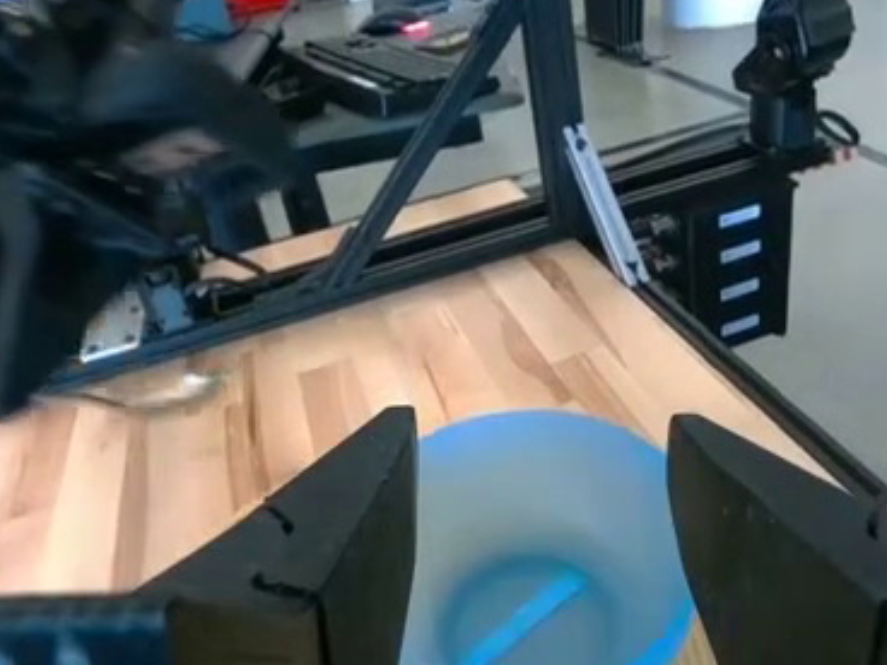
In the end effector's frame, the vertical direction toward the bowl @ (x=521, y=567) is down.
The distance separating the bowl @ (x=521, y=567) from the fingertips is 32.5 cm.
